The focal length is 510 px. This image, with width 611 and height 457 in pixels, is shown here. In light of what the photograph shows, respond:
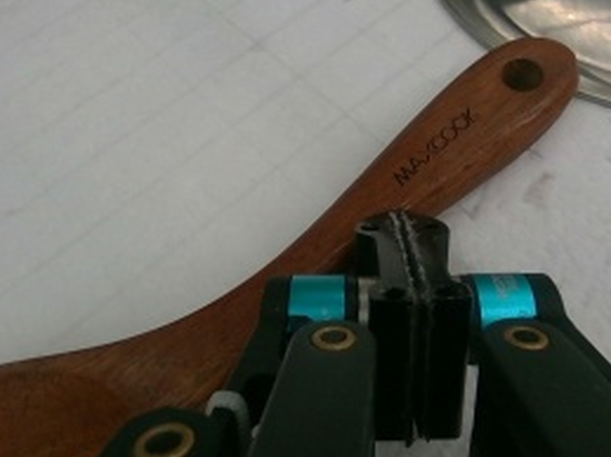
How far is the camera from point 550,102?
10.2 cm

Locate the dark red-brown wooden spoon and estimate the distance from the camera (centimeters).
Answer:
[234,309], 9.6 centimeters

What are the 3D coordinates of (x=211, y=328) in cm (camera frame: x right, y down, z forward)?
(-1.7, 1.8, 9.5)

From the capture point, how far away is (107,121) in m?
0.148

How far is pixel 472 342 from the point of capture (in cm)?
7.3

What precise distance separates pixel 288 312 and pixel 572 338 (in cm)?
4.1

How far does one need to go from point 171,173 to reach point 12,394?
61 millimetres

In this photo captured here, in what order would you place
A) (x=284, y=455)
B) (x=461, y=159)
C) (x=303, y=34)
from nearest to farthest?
1. (x=284, y=455)
2. (x=461, y=159)
3. (x=303, y=34)

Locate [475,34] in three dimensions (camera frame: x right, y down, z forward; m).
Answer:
(0.048, -0.054, 0.141)

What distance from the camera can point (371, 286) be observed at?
0.241 feet

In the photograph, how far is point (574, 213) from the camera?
11.2 cm

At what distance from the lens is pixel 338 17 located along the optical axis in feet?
0.503

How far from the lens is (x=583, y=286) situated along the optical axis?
0.343ft

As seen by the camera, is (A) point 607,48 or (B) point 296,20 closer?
(A) point 607,48

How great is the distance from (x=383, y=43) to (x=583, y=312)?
90mm

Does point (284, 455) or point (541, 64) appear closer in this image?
point (284, 455)

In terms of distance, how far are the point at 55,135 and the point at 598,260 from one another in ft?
0.470

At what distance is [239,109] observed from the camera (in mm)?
143
